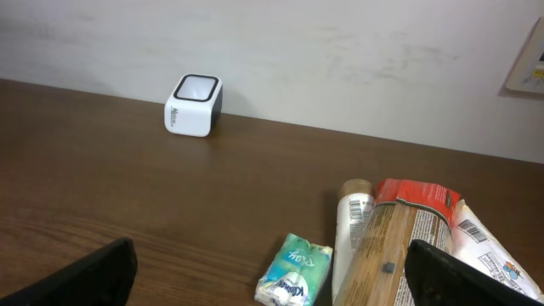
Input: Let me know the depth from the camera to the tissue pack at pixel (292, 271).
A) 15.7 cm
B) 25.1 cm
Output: B)
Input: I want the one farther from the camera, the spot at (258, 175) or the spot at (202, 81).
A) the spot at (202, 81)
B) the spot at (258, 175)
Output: A)
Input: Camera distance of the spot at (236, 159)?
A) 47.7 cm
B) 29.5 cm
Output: A)
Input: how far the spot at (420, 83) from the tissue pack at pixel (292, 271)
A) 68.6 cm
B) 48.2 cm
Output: B)
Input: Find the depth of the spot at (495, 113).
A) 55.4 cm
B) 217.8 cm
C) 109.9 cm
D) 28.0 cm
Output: A)
